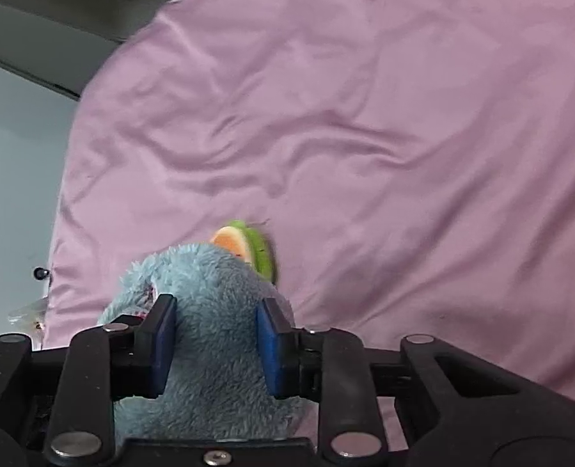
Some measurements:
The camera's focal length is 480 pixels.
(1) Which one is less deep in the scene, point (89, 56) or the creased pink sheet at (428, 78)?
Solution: creased pink sheet at (428, 78)
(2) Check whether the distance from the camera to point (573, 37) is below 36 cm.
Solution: yes
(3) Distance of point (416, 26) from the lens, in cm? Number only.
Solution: 27.1
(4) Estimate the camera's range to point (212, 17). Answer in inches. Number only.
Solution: 16.6
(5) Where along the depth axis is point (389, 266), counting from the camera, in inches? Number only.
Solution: 10.0
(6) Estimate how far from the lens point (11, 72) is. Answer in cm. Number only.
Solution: 137.9
